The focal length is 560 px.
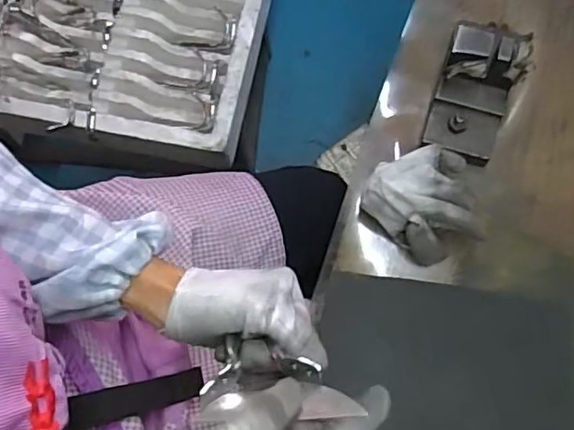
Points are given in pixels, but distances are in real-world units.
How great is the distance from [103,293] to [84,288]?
0.046ft

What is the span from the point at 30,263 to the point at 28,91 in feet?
1.870

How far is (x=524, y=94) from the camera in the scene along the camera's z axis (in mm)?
536

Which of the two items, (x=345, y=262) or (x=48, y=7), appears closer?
(x=345, y=262)

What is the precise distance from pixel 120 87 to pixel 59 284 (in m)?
0.530

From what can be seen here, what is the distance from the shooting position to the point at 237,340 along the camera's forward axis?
1.190ft

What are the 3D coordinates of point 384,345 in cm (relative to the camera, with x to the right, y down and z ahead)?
(8.3, 11.1, 48.2)

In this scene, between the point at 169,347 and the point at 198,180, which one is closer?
the point at 169,347

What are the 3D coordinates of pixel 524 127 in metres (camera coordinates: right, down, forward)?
(0.223, -0.083, 0.530)

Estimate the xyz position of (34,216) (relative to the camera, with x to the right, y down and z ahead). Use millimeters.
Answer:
(-159, 1, 355)

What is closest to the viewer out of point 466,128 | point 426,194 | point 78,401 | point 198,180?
point 78,401

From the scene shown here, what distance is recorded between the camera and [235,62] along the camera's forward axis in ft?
2.688

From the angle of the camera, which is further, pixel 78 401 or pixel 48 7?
pixel 48 7

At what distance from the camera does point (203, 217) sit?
1.905 ft

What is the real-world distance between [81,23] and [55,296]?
629 mm

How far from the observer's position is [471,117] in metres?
0.506

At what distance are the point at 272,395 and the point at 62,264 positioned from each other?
15.4 centimetres

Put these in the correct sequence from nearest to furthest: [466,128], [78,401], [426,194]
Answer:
[78,401] → [426,194] → [466,128]

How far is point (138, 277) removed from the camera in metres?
0.367

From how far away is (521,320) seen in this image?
0.486 meters

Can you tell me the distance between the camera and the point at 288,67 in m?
1.525

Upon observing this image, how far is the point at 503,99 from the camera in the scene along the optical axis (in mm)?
501
